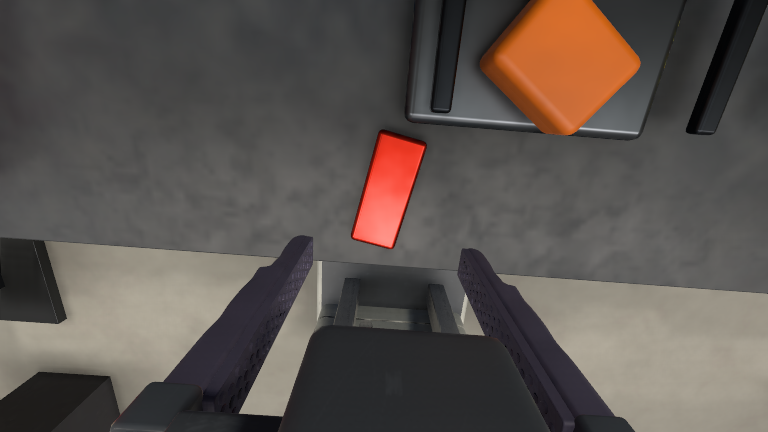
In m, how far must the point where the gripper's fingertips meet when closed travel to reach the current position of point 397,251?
0.175

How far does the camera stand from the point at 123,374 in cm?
150.0

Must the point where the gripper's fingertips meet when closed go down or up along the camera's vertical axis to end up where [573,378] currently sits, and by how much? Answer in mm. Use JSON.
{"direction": "down", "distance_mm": 22}

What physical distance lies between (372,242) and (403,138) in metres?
0.113

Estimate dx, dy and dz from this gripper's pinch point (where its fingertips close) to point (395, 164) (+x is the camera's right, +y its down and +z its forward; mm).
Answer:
(10, -73, 129)

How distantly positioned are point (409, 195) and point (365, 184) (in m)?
0.046

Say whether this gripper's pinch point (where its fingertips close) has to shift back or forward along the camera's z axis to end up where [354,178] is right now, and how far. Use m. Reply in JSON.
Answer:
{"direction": "forward", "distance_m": 0.148}

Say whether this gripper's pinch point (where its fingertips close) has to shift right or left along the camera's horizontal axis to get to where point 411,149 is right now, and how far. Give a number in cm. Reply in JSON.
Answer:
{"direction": "right", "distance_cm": 2.5}

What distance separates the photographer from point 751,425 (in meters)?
1.585

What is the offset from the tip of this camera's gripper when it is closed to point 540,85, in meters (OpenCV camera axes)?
(0.112, -0.117, 0.050)

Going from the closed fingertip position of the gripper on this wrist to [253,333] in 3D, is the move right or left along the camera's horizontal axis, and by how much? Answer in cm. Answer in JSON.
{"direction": "left", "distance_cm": 4.1}

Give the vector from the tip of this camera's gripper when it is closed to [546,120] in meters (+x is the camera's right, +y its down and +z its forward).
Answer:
(0.125, -0.097, 0.067)

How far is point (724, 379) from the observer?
1489 millimetres

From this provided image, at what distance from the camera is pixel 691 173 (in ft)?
1.023

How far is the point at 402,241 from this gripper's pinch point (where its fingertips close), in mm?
171

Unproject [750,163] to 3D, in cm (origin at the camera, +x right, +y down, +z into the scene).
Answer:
(37.6, -5.4, 30.8)

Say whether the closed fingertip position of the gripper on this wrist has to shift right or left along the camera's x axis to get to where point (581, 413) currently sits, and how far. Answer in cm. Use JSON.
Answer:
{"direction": "right", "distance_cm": 4.6}

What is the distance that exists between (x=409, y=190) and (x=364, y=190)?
46 millimetres

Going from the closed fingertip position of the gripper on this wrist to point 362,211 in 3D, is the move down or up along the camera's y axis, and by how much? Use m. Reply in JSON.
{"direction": "up", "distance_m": 0.027}

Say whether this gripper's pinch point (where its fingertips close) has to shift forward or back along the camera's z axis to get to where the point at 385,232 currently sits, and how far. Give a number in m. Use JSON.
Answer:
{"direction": "forward", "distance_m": 0.152}
